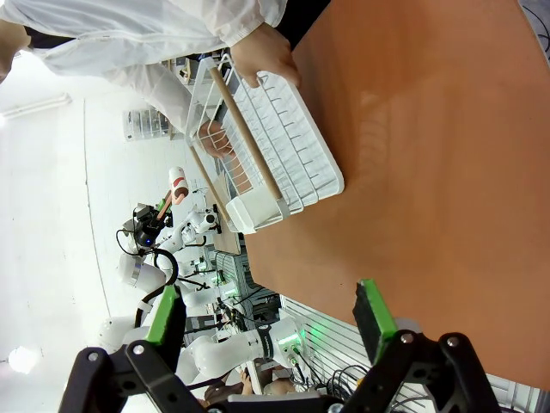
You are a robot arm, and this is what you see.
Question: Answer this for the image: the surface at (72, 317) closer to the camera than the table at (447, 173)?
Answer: Nope.

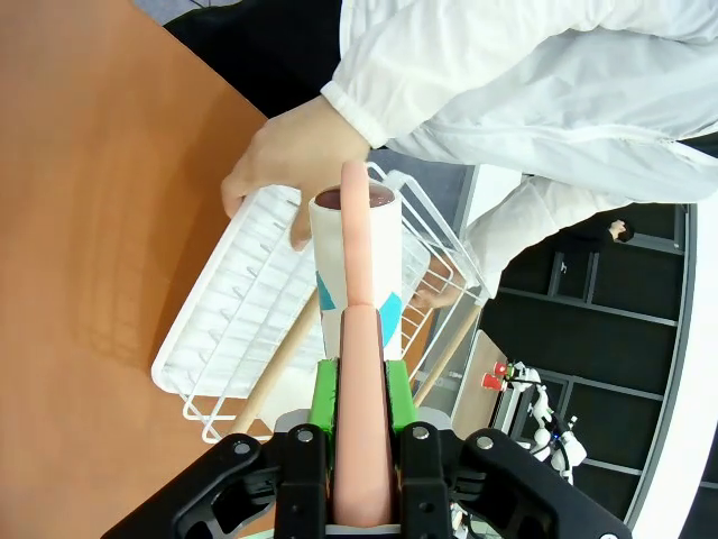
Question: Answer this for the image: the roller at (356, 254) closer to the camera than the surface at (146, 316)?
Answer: Yep.

